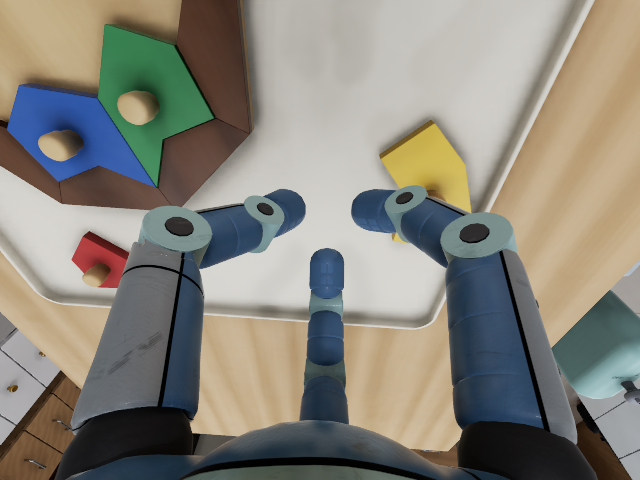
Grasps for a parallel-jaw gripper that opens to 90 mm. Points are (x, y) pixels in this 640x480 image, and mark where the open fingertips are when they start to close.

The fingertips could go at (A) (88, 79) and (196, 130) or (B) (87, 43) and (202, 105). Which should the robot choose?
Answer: A

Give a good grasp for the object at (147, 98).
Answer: [[117, 65], [169, 136]]

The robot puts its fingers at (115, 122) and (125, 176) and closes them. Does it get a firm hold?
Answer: No

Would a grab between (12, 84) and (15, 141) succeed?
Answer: No

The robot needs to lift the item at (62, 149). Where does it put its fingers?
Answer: [[39, 109], [95, 167]]

